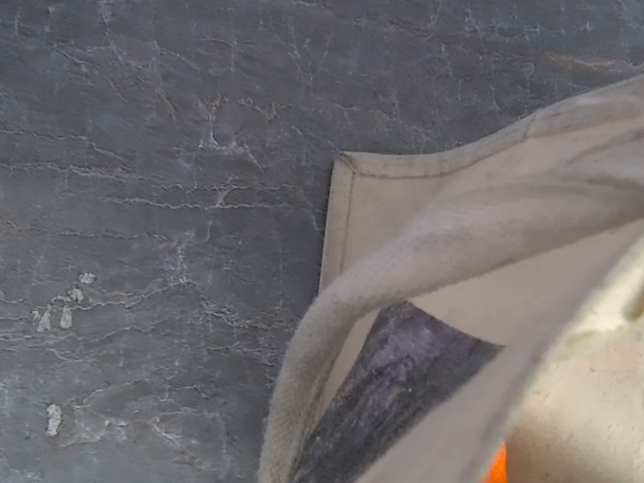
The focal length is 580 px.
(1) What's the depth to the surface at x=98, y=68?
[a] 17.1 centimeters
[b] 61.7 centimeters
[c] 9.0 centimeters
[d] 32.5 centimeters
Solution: [d] 32.5 centimeters
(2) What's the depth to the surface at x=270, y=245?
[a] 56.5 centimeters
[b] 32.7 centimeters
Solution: [b] 32.7 centimeters
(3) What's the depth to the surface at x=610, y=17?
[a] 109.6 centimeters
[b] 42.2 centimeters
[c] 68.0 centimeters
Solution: [b] 42.2 centimeters
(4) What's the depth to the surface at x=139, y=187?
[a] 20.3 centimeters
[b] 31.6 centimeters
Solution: [b] 31.6 centimeters
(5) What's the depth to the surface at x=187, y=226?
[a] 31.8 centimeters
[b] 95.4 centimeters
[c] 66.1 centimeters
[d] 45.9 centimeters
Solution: [a] 31.8 centimeters
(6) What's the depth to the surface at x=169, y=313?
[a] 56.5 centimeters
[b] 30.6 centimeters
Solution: [b] 30.6 centimeters
